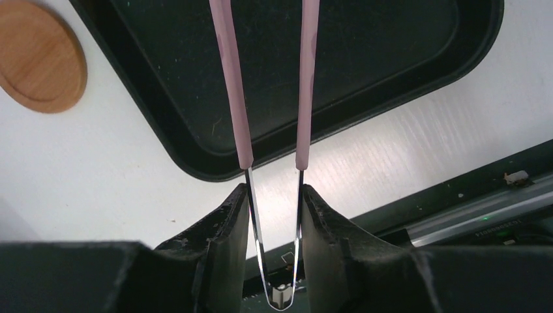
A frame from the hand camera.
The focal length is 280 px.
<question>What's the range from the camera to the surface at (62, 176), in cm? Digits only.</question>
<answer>27.7</answer>
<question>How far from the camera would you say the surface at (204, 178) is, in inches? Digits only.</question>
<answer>8.9</answer>
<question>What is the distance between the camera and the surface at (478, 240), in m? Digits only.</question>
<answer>0.220</answer>
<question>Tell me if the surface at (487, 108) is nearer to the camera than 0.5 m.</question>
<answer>yes</answer>
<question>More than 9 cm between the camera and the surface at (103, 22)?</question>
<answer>yes</answer>
